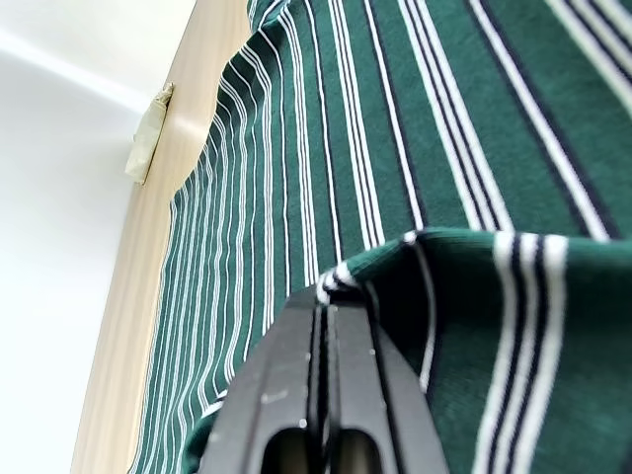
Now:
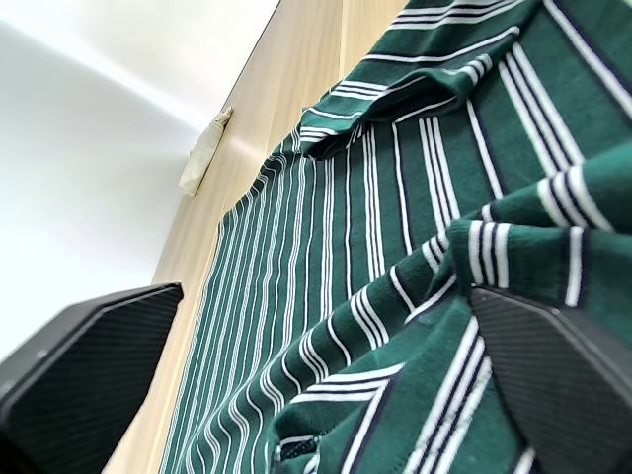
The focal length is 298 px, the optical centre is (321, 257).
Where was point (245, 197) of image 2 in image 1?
[193, 172]
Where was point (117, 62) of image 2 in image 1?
[41, 46]
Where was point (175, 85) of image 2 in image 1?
[108, 66]
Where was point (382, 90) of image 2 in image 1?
moved
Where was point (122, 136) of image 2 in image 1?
[58, 126]
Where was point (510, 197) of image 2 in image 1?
moved
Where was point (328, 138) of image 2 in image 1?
moved
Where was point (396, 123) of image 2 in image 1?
moved
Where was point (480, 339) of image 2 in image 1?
moved
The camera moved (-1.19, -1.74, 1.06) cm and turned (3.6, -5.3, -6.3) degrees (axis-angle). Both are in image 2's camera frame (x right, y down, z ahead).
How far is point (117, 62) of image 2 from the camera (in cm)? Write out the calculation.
Match in image 1: (41, 46)
Lens distortion: too large to triangulate
Estimated depth: about 75.5 cm
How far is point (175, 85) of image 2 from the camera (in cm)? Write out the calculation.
Match in image 1: (108, 66)
Lens distortion: small
Corrected for the turn = (108, 66) rotated by (-3.6, 5.3, 6.3) degrees = (173, 82)
Shift in y = 82 - 85 = -3 px, too small to triangulate
Estimated depth: about 80.6 cm
